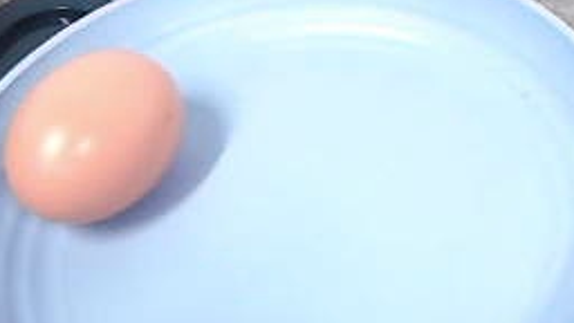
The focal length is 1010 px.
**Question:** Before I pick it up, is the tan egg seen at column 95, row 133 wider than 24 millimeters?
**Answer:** Yes

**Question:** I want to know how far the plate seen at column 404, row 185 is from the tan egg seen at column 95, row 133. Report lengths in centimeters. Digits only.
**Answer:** 9.0

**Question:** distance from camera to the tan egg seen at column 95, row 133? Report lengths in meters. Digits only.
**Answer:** 0.280

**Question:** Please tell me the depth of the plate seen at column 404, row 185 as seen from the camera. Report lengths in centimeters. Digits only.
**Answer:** 30.5

